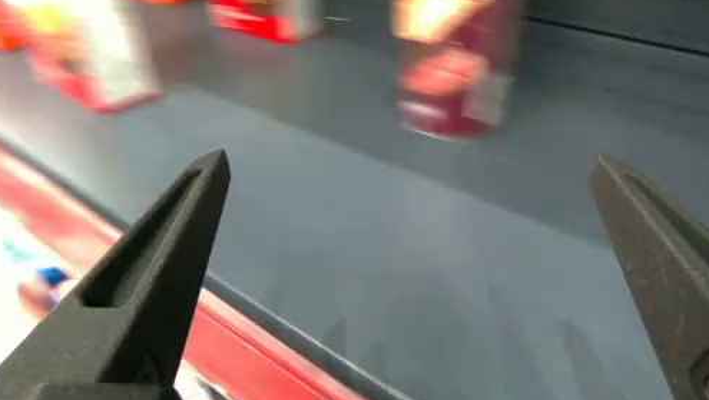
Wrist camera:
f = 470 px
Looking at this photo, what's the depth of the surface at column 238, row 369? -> 219 mm
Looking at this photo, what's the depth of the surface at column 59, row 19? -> 316 mm
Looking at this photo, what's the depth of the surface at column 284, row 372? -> 211 mm
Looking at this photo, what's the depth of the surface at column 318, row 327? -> 220 mm
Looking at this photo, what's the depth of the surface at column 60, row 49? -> 337 mm
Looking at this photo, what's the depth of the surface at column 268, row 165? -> 301 mm
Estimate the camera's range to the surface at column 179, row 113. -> 346 mm
